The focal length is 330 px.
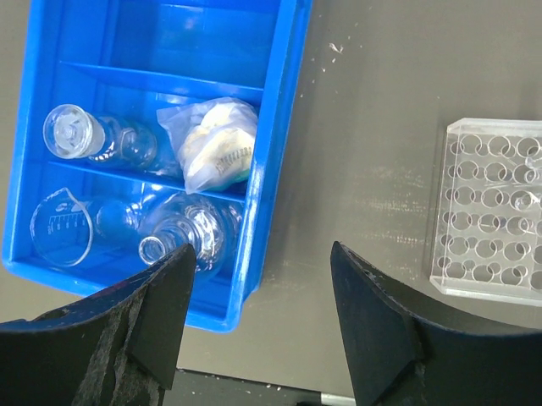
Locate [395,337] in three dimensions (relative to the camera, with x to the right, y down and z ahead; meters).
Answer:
(0.029, 0.030, 0.075)

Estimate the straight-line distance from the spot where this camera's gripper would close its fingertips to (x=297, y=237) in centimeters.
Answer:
15.6

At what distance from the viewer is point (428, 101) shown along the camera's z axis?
0.908ft

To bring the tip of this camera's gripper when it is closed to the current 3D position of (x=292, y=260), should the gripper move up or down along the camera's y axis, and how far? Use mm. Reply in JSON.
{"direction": "down", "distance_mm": 30}

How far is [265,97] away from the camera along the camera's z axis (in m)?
0.220

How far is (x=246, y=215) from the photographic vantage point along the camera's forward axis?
0.743 feet

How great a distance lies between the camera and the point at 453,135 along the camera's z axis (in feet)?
0.901

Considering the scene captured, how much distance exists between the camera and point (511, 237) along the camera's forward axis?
0.269 m

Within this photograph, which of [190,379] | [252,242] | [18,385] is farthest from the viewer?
[190,379]

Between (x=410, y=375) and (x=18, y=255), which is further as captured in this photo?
(x=18, y=255)

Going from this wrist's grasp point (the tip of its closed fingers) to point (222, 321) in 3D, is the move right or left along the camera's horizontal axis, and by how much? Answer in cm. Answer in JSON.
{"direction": "left", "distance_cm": 3.0}

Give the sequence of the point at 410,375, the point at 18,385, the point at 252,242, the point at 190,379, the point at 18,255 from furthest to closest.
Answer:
1. the point at 190,379
2. the point at 18,255
3. the point at 252,242
4. the point at 410,375
5. the point at 18,385

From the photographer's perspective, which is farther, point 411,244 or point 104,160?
point 411,244

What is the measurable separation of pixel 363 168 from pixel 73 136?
229mm

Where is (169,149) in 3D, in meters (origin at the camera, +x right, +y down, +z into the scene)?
(-0.097, -0.054, 0.318)

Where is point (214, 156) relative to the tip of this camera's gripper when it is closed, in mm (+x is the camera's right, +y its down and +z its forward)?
(-40, -59, 107)

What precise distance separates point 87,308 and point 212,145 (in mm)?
192

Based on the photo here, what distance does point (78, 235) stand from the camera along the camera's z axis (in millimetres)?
316

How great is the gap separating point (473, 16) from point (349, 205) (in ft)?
0.602

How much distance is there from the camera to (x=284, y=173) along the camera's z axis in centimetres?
30.2

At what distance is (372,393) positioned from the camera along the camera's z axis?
0.300 feet

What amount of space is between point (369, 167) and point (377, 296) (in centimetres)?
21.6

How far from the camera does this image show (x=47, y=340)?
0.049 m

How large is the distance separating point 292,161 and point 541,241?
0.214 meters

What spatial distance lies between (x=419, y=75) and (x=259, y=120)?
0.503 feet

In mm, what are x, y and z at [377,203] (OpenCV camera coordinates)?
(92, -2, 288)

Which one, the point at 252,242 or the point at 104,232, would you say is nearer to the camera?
the point at 252,242
